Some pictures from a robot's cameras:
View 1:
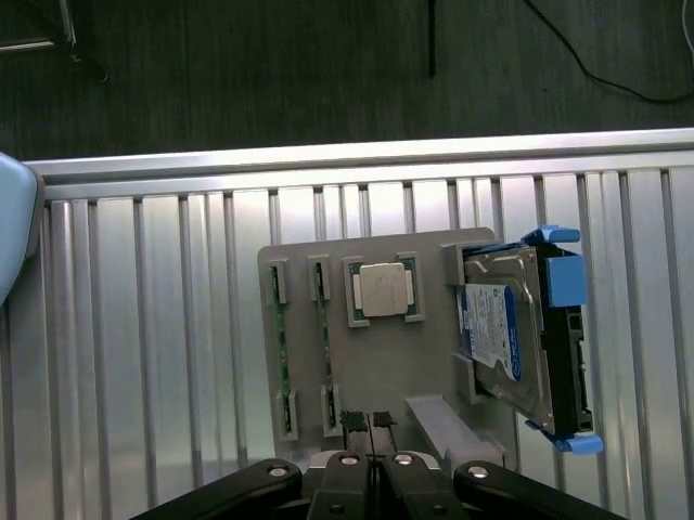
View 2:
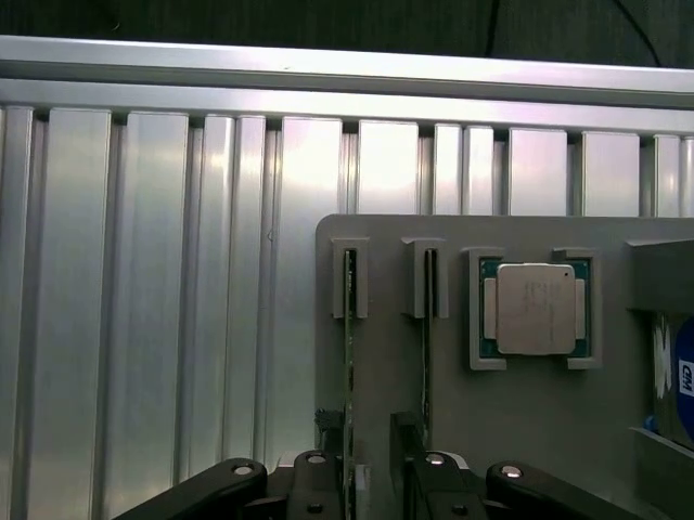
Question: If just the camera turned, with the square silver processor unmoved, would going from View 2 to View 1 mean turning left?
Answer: no

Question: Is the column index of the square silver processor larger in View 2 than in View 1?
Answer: yes

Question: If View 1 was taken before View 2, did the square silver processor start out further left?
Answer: yes

